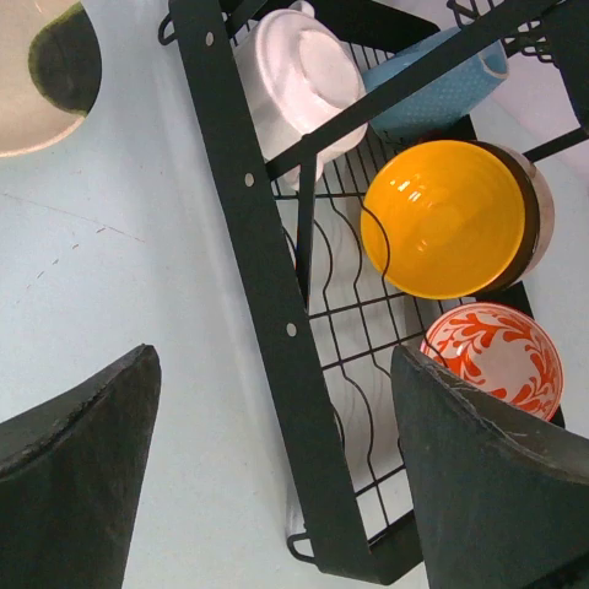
Input: When the rack at <334, 318> is moved to the yellow bowl at <442, 215>, is the motion up or down in the image?
Output: up
Input: Relative to the blue mug at <442, 103>, where is the red-patterned bowl at <486, 340> along the camera's left/right, up/down and forward/back axes? (in m)
Output: right 0.045 m / down 0.197 m / forward 0.022 m
Input: Taking the yellow bowl at <442, 215> as reference, does the rack at <334, 318> lie to the right or left of it in the picture?
Output: left
Input: Hey, can you tell me if the yellow bowl at <442, 215> is narrower than 0.2 m? (yes/no)
Output: yes
